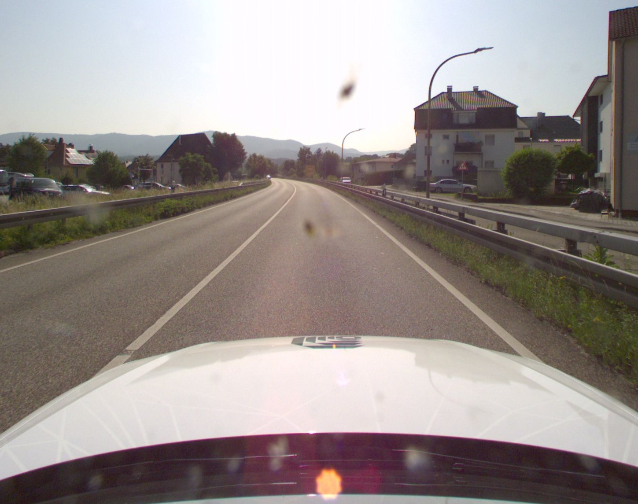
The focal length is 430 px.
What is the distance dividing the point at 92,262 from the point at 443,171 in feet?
168

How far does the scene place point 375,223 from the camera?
13943 millimetres

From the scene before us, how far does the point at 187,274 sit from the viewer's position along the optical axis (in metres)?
7.03

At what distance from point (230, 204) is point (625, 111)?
68.6 feet

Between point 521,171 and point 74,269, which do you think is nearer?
point 74,269

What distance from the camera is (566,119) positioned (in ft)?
234

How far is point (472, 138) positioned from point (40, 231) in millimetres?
50058

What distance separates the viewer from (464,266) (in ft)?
23.3

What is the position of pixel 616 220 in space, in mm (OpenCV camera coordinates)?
(13737, -1488, 19707)

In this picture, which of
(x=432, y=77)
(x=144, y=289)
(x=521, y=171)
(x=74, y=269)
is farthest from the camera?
(x=521, y=171)

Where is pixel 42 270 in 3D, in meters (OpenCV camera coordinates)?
(-4.85, 0.28, 7.68)

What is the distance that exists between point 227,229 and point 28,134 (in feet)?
204

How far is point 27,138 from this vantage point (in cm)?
5865

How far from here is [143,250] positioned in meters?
9.53

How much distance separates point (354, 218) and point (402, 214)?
2142 mm

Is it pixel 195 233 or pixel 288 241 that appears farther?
pixel 195 233

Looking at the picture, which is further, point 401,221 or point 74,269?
point 401,221

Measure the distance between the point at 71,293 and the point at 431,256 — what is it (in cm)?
598

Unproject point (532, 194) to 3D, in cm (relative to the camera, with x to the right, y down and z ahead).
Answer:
(1626, -439, 3216)

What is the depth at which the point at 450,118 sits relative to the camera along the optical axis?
52.9 meters

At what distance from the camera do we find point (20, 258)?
8.82 metres

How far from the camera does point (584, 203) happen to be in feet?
77.8

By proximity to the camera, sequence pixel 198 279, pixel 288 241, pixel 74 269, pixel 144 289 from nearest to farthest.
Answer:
pixel 144 289
pixel 198 279
pixel 74 269
pixel 288 241
